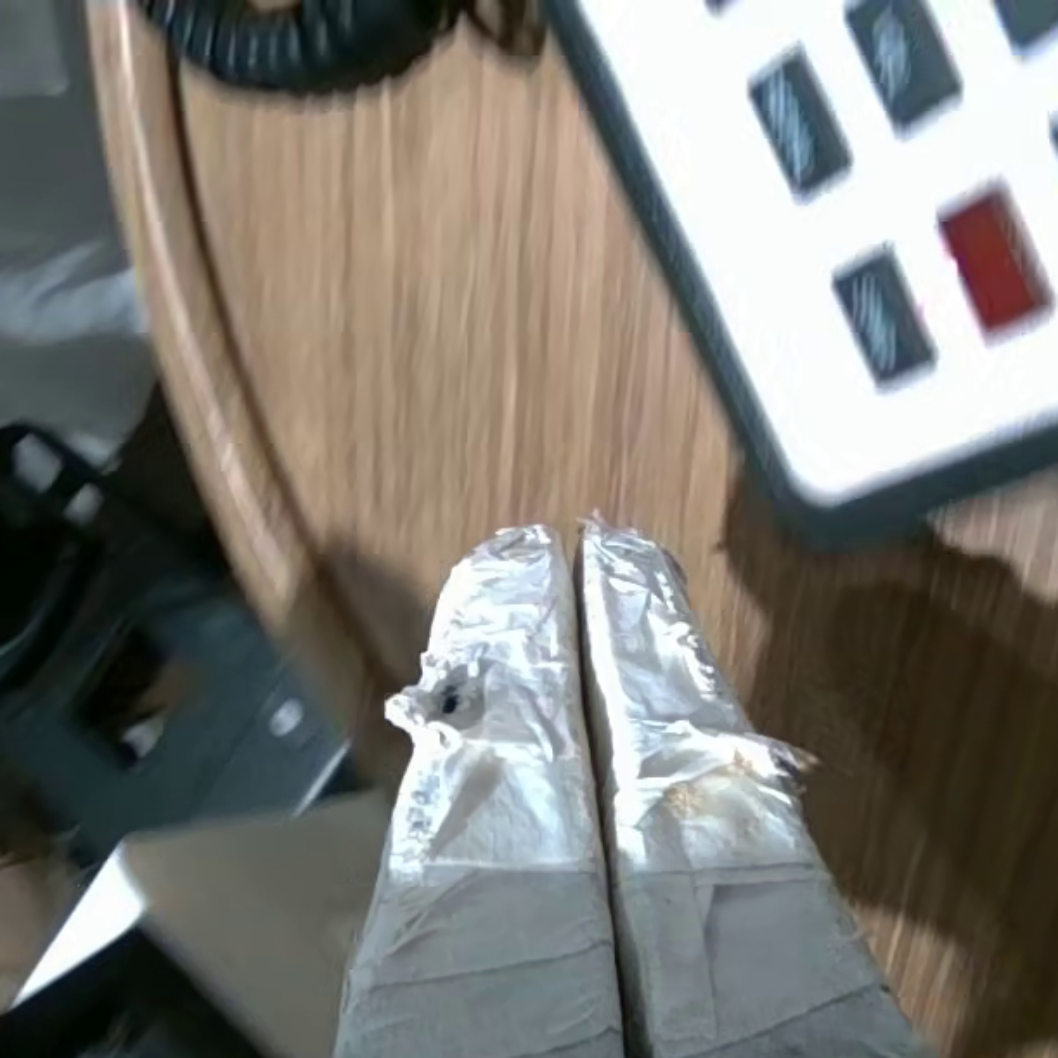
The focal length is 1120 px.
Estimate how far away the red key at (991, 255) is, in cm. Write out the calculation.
Real size ≈ 1.2 cm
Edges: (969, 203), (1019, 322)
Apparent size = sqrt((1019 - 969)^2 + (322 - 203)^2) = 129 px
Distance = focal length * real size / apparent size = 1120 * 1.2 / 129 = 10.4 cm
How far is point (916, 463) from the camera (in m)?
0.120
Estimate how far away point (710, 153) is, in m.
0.124
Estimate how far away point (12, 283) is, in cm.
55.8
